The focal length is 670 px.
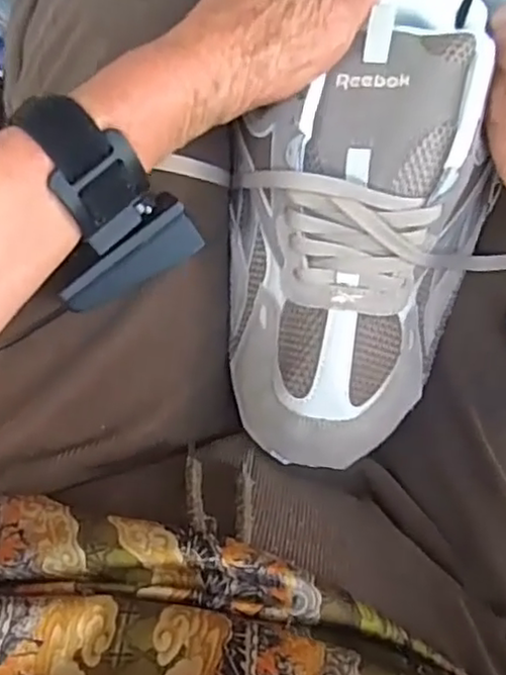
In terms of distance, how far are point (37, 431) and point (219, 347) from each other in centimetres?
10.2

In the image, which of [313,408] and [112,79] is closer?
[112,79]

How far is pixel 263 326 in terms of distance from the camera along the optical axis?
1.127 ft

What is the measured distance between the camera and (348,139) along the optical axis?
0.32 meters

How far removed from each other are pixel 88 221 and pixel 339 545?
18.4 centimetres

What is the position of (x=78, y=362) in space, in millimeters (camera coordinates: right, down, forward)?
(-87, 13, 331)

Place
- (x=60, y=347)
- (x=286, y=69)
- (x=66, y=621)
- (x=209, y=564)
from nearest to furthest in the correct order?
(x=66, y=621), (x=209, y=564), (x=286, y=69), (x=60, y=347)

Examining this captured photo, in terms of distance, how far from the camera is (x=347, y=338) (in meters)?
0.33

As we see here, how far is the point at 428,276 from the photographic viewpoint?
0.35m

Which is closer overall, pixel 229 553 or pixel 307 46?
pixel 229 553

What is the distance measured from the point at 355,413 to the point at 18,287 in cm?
16.8

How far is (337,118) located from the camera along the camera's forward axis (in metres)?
0.31

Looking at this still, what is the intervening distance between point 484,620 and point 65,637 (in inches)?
8.37

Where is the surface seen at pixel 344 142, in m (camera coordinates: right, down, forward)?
(0.042, -0.090, 0.316)

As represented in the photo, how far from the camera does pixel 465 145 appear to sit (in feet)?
1.00

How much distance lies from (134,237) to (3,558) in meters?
0.15

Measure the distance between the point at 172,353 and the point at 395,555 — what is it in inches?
5.94

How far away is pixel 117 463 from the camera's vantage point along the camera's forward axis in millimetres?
333

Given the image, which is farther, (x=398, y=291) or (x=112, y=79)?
(x=398, y=291)

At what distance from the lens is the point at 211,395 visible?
1.148 feet

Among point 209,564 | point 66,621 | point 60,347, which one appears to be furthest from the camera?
point 60,347

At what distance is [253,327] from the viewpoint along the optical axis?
34.7cm

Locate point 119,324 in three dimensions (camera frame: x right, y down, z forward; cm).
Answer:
(-6.7, -0.6, 33.4)
